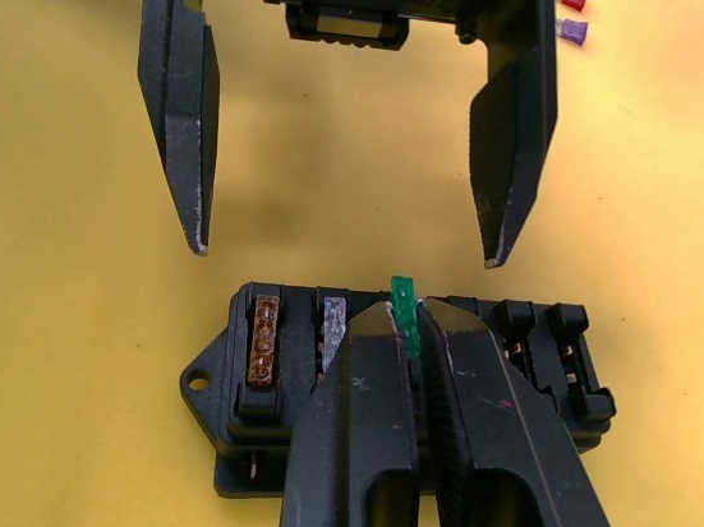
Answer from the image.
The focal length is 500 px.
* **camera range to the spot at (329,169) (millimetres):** 181
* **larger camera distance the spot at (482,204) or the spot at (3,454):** spot at (482,204)
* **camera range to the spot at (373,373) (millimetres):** 68
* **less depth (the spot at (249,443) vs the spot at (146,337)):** spot at (249,443)
